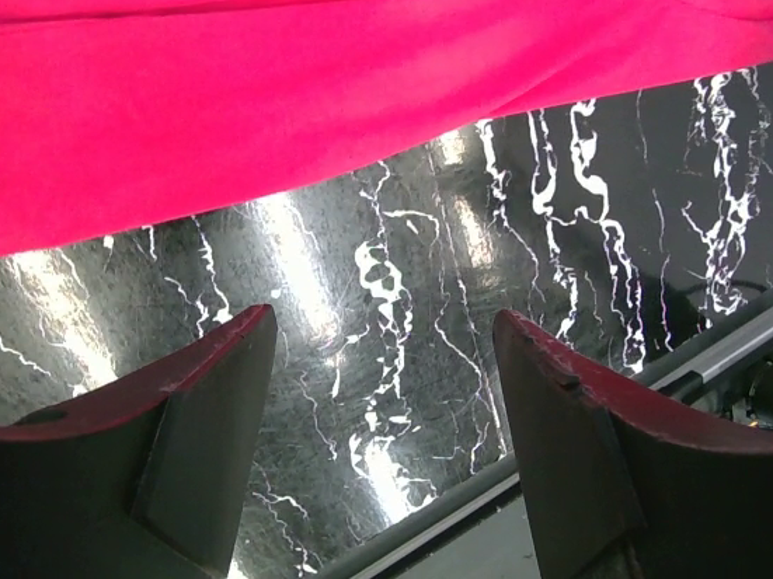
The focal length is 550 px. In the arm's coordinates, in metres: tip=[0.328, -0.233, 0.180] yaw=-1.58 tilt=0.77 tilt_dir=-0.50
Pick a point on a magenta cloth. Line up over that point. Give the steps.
Magenta cloth: at (153, 63)
Where the gripper would land: (257, 224)
Gap right in the image: about -0.048 m
Gap up in the image: about 0.081 m
Image right, in the arm's axes = (cos(yaw), sin(yaw)) = (cos(-1.58), sin(-1.58)) = (-0.009, -1.000)
Image up, in the arm's axes = (-sin(yaw), cos(yaw)) = (1.000, -0.009)
Move = gap right * image right + gap up * image up = -0.048 * (-0.009, -1.000) + 0.081 * (1.000, -0.009) = (0.081, 0.047) m
Goal = tip + move = (0.328, -0.233) + (0.081, 0.047) = (0.409, -0.186) m
Length of the move = sqrt(0.081^2 + 0.047^2) = 0.094 m
Already lined up (within 0.02 m)? 0.094 >= 0.02, so no
